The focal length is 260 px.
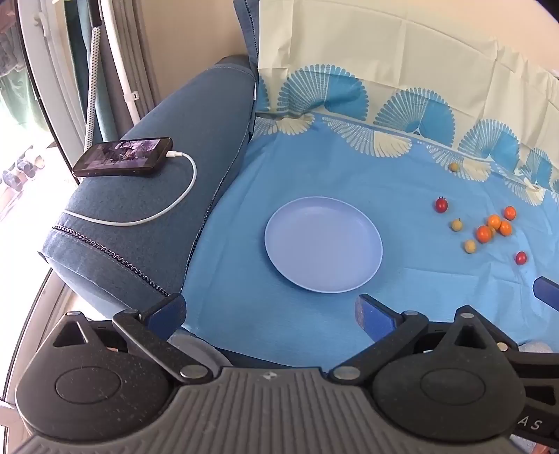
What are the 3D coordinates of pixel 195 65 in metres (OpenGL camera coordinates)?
(-0.282, 0.614, -0.778)

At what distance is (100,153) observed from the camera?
0.316m

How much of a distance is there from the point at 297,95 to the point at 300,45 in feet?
0.463

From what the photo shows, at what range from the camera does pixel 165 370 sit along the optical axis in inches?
2.37

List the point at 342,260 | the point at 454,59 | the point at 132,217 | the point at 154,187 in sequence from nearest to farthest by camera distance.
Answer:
the point at 132,217 < the point at 154,187 < the point at 342,260 < the point at 454,59

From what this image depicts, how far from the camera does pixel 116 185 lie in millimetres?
283

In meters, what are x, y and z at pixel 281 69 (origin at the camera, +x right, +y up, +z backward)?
(0.021, 0.420, -0.571)

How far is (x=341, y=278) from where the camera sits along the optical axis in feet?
1.224

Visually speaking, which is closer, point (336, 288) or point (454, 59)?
point (336, 288)

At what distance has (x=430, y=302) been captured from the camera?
0.349 meters

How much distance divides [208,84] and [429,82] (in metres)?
0.577

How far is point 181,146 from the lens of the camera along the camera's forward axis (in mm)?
360

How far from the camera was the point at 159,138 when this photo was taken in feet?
1.087

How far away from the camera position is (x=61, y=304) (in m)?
0.729

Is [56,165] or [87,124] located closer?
[87,124]

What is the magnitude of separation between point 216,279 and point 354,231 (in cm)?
23.9

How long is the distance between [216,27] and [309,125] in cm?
49.7

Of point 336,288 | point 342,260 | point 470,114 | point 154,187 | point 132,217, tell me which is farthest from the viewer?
point 470,114

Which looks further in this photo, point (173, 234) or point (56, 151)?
point (56, 151)

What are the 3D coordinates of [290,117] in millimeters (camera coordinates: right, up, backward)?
(48, 314, -655)

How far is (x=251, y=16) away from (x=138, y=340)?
76.6cm

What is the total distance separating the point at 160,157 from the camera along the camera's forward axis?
0.305m

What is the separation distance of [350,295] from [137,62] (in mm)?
975
